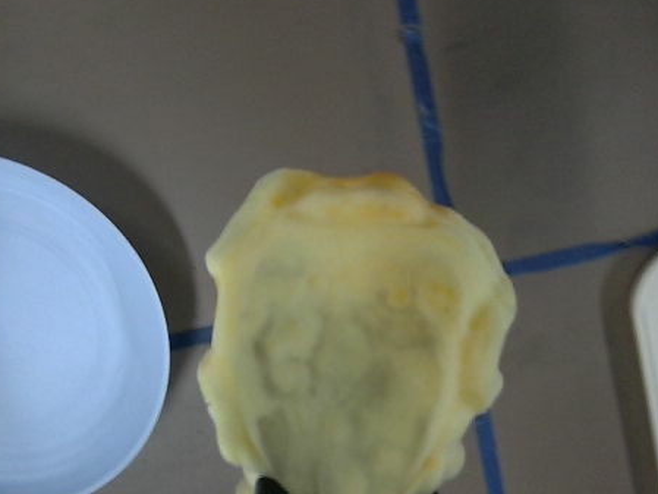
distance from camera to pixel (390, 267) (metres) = 0.154
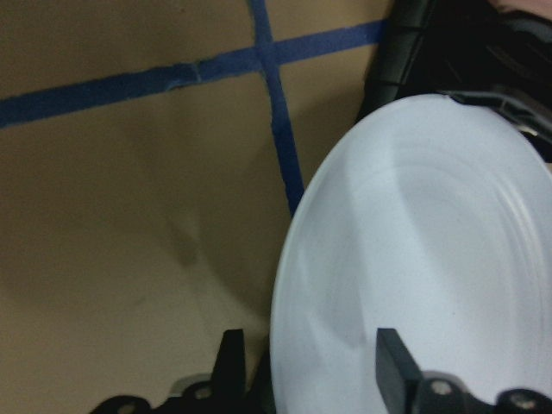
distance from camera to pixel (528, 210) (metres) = 0.209
